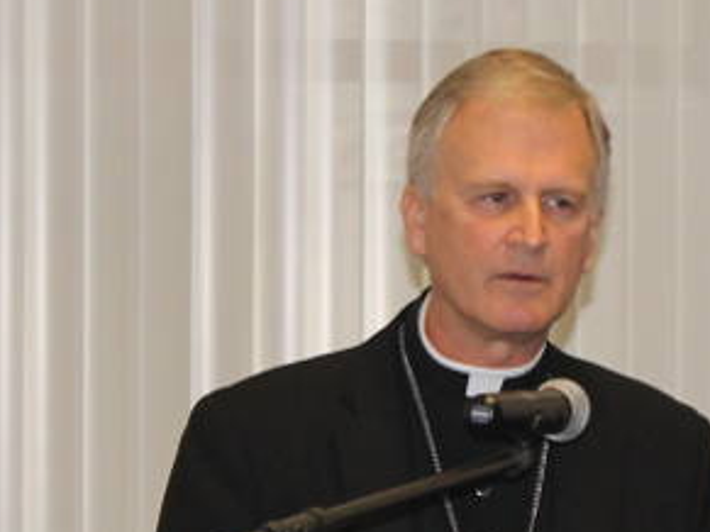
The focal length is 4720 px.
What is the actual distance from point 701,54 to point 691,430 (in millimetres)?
3049

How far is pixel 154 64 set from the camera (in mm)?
9771

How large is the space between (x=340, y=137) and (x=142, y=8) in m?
0.52

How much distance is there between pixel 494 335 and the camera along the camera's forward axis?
22.2 ft

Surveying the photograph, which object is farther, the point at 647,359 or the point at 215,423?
the point at 647,359

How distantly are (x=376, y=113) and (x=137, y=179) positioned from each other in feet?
1.89

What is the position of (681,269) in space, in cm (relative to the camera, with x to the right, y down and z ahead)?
(71, 1, 1022)

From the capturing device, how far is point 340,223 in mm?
9952

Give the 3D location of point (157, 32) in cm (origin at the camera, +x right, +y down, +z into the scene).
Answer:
(-41, -48, 979)

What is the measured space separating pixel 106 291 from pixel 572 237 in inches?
125

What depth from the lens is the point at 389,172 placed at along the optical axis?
1000cm

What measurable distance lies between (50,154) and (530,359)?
273 cm

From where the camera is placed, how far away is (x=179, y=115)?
9792 millimetres

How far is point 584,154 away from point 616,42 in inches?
139

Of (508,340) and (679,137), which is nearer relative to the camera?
(508,340)

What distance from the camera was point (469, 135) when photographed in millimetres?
6691

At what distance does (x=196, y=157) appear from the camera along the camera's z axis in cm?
981

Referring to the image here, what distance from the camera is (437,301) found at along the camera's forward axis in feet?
23.1

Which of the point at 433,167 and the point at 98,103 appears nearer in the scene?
the point at 433,167

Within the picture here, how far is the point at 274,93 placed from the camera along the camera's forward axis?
32.4 ft

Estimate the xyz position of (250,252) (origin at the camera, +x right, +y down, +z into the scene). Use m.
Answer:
(-0.22, -0.03, 9.86)
